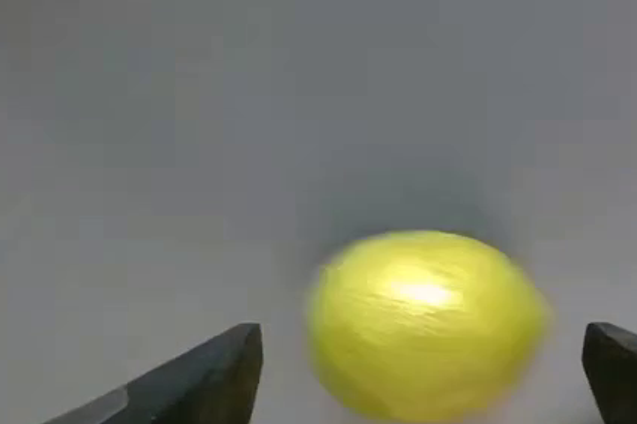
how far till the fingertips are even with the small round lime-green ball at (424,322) Estimated 0.006 metres.
